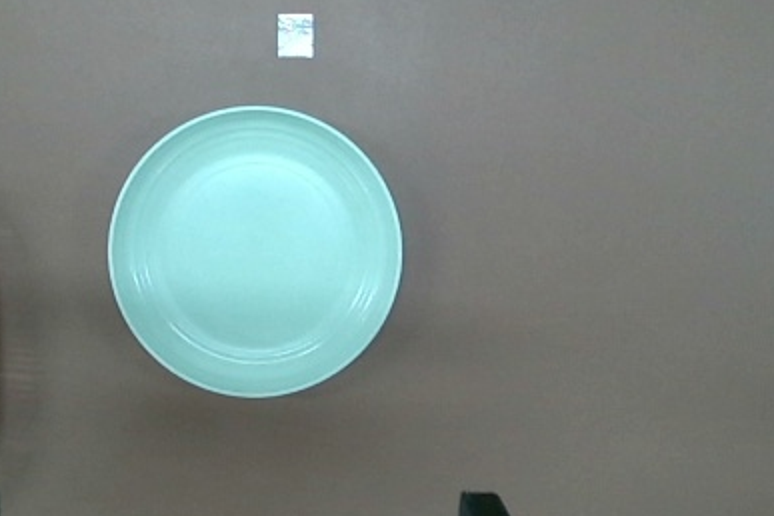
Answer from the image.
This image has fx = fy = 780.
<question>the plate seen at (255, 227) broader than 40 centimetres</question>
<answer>No</answer>
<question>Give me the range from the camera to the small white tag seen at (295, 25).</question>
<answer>53.5 centimetres</answer>
